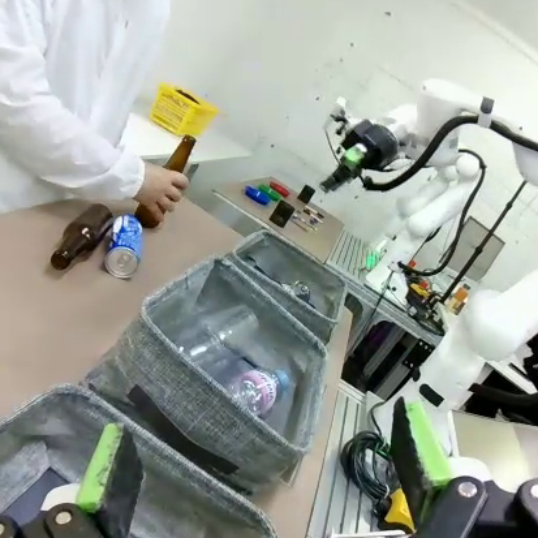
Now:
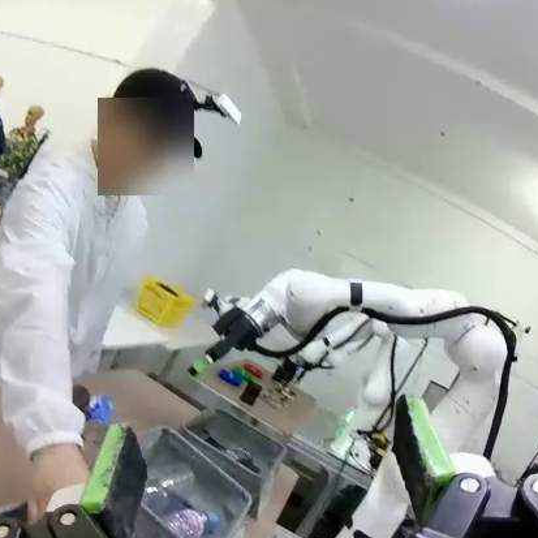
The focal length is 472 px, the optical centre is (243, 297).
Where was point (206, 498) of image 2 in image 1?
[269, 350]
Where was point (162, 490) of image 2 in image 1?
[219, 344]
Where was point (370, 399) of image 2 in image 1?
[415, 229]
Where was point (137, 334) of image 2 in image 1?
[156, 145]
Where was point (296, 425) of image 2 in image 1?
[328, 251]
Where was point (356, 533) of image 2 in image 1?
[422, 388]
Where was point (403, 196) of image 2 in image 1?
[445, 17]
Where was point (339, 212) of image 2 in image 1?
[374, 27]
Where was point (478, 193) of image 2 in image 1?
[528, 28]
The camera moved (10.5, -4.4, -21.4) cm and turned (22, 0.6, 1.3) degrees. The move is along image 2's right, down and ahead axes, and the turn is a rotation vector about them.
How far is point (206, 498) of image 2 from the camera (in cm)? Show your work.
Same point in image 1: (269, 350)
Lens distortion: too large to triangulate
Depth ≈ 82.5 cm
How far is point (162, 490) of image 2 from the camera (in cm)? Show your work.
Same point in image 1: (219, 344)
Lens distortion: too large to triangulate
Depth ≈ 76.3 cm
